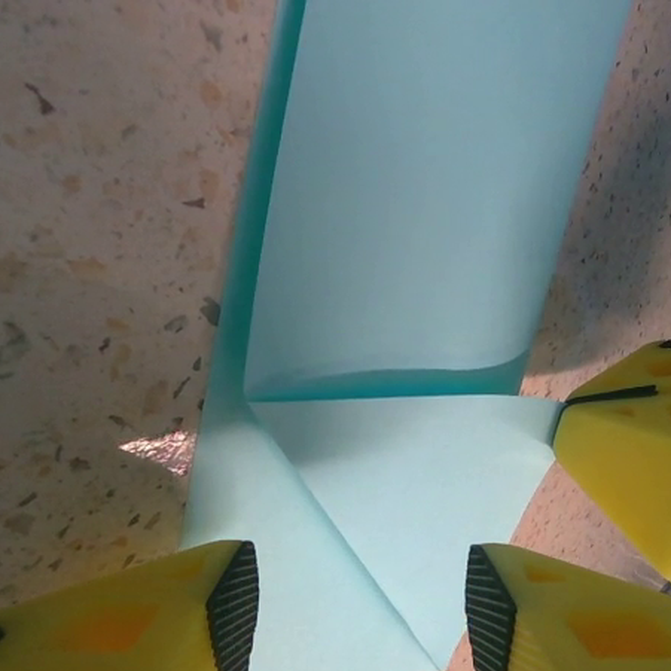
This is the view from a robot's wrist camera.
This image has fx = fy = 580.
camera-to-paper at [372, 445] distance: 12 centimeters
